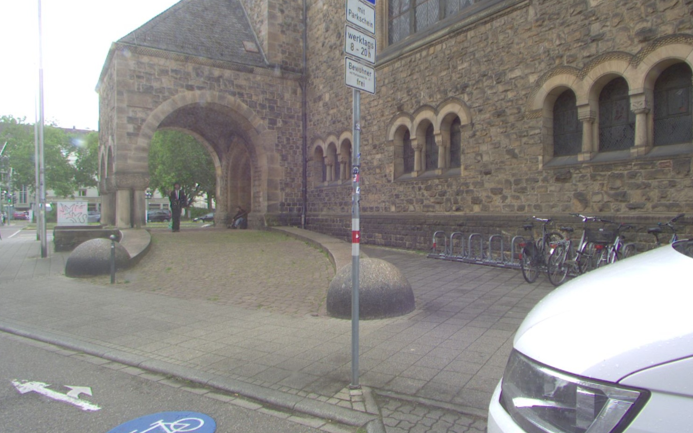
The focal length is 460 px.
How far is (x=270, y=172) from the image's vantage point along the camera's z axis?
18.6 meters

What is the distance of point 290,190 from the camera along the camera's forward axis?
1911 centimetres

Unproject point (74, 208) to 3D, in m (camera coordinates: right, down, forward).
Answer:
(-21.49, -0.62, 36.91)

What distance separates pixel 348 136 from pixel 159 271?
8.62 m

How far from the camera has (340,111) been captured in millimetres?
17090

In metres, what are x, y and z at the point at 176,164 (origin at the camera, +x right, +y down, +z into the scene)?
(-26.20, -7.70, 71.14)

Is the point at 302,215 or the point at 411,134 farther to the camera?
the point at 302,215

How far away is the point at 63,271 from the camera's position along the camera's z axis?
10.5m

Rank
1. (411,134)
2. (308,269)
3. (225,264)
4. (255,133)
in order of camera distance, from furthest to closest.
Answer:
(255,133), (411,134), (225,264), (308,269)

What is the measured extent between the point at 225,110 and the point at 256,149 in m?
2.06

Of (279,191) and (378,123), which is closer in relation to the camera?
(378,123)

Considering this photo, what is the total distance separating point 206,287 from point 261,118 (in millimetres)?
11060

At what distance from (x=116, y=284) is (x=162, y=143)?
5992cm

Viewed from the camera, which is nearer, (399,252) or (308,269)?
(308,269)

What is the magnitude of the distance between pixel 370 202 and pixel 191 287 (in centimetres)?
792

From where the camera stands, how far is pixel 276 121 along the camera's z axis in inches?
735

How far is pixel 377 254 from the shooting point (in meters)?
12.9

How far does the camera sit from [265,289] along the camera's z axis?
829 centimetres

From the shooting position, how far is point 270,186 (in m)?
18.6

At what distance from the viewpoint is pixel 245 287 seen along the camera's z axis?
856cm

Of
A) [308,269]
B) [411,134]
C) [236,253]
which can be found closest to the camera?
[308,269]

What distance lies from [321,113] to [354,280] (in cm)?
1308

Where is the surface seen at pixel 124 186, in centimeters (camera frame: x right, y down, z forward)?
(-759, -100, 1586)
